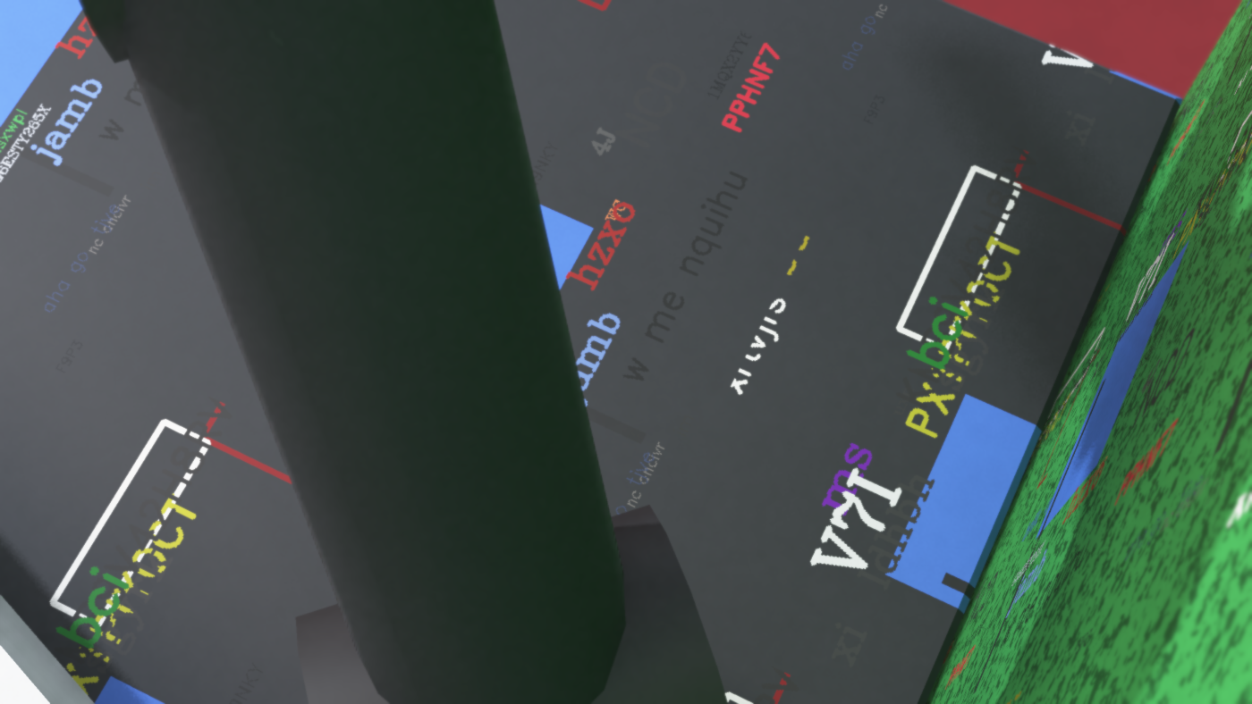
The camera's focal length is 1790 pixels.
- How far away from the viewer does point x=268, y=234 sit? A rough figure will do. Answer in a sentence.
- From the viewpoint of this photo, point x=268, y=234 is 210 mm away.
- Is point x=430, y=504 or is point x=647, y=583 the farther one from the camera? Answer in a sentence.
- Seen from the camera, of point x=430, y=504 and point x=647, y=583 the further one is point x=647, y=583.
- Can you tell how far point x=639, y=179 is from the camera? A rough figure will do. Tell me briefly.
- The image puts point x=639, y=179 at a depth of 483 mm.
